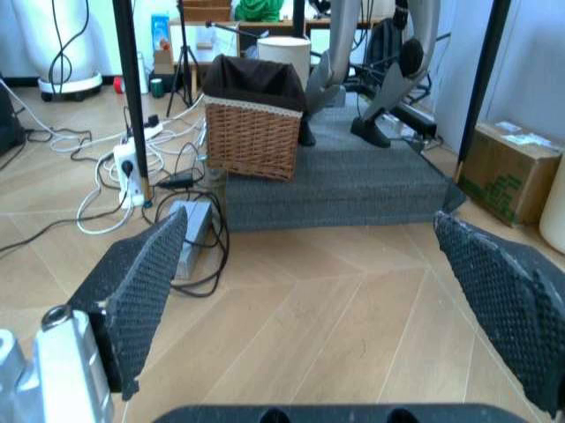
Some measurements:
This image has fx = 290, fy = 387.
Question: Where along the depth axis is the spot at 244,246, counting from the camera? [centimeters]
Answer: It's about 92.1 cm away.

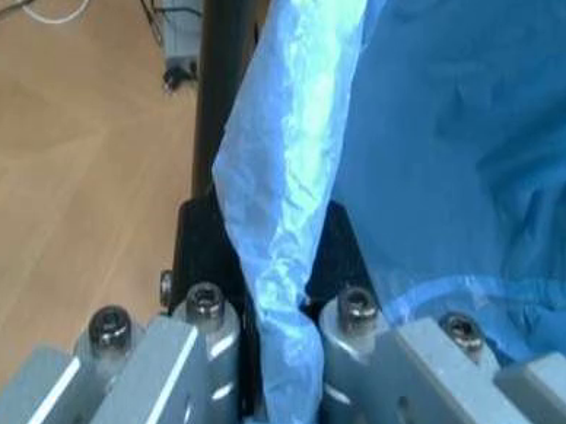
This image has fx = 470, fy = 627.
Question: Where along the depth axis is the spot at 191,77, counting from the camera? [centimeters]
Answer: It's about 103.3 cm away.

